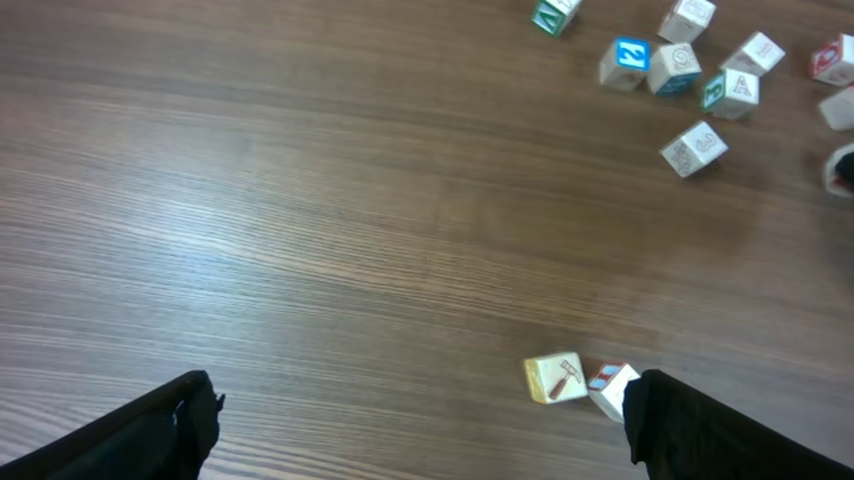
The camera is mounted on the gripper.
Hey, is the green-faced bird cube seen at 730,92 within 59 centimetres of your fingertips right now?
yes
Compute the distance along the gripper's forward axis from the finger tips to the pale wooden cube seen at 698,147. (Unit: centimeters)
28.2 centimetres
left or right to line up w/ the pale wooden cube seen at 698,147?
right
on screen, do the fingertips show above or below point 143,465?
above
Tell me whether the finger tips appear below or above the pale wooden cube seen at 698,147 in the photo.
below
